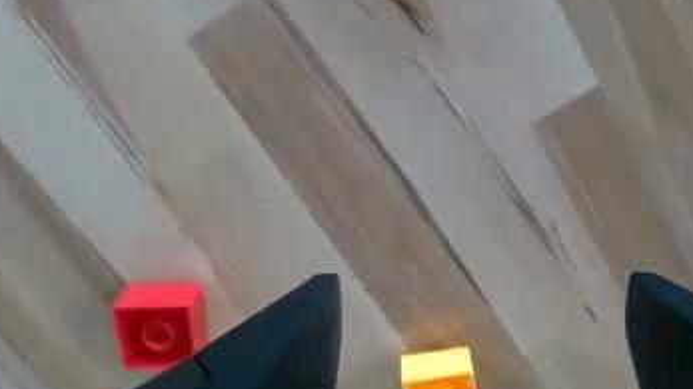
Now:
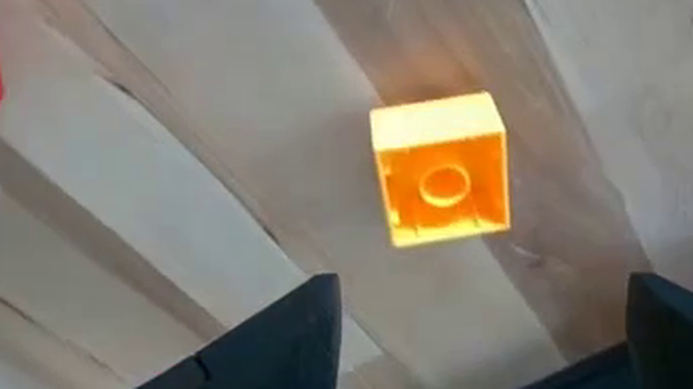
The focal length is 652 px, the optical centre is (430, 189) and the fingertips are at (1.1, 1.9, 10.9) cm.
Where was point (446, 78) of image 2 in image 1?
[444, 338]
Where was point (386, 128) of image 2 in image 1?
[409, 367]
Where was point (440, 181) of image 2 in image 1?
out of view
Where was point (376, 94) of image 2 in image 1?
[405, 346]
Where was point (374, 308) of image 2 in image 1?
out of view
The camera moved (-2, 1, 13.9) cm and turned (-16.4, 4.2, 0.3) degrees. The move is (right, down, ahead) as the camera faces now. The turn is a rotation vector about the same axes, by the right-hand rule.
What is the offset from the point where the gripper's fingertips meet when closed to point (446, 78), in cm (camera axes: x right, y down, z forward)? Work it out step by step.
Match in image 1: (444, 338)
Lens distortion: small
Without the rotation = (444, 338) rotated by (16.4, -4.2, -0.3) degrees = (396, 149)
Disparity in y = 149 - 78 = 71 px
Pixels from centre = 149 - 189 = -40 px
Depth = (focal length * move down - pixels from centre * move ahead) / disparity = (652 * 1 - (-40) * 13.9) / 71 = (652 - (-556)) / 71 = 1208 / 71 = 17.0 cm
Right of the camera = (x - centre x) * depth / focal length = (446 - 430) * 17.0 / 652 = 0.4 cm
Down from the camera = (y - centre y) * depth / focal length = (78 - 189) * 17.0 / 652 = -2.9 cm
From the fingertips = (right, down, depth) - fingertips = (0.4, -2.9, 17.0) - (1.1, 1.9, 10.9) = (-0.7, -4.8, 6.1) cm
Between the fingers? no
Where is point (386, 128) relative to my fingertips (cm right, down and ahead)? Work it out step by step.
Match in image 1: (409, 367)
Lens distortion: small
Without the rotation = (409, 367) rotated by (16.4, -4.2, -0.3) degrees = (363, 177)
Disparity in y = 177 - 128 = 49 px
Pixels from centre = 177 - 189 = -12 px
Depth = (focal length * move down - pixels from centre * move ahead) / disparity = (652 * 1 - (-12) * 13.9) / 49 = (652 - (-166.8)) / 49 = 818.8 / 49 = 16.7 cm
Right of the camera = (x - centre x) * depth / focal length = (386 - 430) * 16.7 / 652 = -1.1 cm
Down from the camera = (y - centre y) * depth / focal length = (128 - 189) * 16.7 / 652 = -1.6 cm
From the fingertips = (right, down, depth) - fingertips = (-1.1, -1.6, 16.7) - (1.1, 1.9, 10.9) = (-2.2, -3.5, 5.8) cm
Between the fingers? no
